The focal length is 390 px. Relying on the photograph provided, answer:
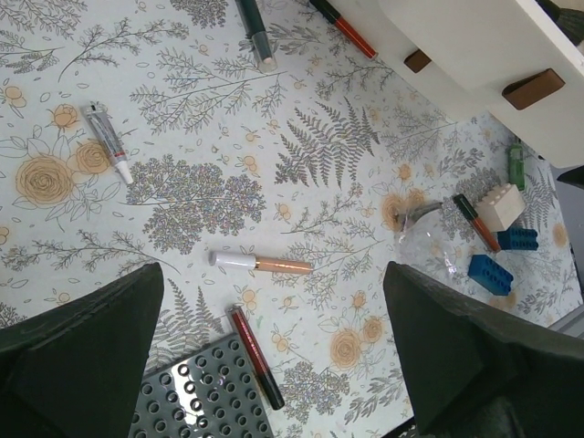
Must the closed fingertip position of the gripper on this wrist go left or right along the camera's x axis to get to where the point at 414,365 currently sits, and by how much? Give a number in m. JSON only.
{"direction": "right", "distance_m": 0.044}

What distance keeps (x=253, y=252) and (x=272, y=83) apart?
180mm

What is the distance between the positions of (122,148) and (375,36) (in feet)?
1.049

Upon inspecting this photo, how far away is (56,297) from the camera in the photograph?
0.295m

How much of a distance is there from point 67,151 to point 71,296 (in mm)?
117

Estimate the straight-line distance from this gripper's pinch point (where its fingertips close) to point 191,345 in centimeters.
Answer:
22.9

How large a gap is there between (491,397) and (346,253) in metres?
0.362

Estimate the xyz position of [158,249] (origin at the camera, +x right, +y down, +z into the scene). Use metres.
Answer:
(-0.117, 0.027, 0.337)

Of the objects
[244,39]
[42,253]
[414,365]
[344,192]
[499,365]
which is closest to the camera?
[499,365]

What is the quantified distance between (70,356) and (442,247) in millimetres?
496

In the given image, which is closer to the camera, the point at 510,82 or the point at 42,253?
the point at 42,253

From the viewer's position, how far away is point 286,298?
393 millimetres

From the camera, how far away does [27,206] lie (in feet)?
0.961

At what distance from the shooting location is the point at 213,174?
371mm

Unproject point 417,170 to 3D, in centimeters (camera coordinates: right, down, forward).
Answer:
(16.0, -6.3, 50.9)

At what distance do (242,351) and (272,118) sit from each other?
0.235 metres

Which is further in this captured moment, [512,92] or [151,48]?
[151,48]

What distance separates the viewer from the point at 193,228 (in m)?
0.356

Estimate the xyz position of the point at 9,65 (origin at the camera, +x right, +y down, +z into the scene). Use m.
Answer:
(-0.221, -0.120, 0.298)

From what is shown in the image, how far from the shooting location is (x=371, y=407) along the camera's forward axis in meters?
0.430

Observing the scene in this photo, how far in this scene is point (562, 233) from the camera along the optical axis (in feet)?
2.180

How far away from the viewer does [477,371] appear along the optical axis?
0.265 feet

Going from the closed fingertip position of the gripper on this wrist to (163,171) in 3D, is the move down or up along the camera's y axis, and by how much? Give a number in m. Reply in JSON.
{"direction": "up", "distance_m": 0.063}

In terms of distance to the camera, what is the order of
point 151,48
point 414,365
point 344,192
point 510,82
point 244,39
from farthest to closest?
point 344,192 → point 244,39 → point 151,48 → point 510,82 → point 414,365

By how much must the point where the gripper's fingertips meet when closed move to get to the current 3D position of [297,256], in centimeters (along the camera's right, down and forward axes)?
(1.3, 1.9, 25.8)

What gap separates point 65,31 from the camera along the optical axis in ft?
1.053

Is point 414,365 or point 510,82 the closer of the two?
point 414,365
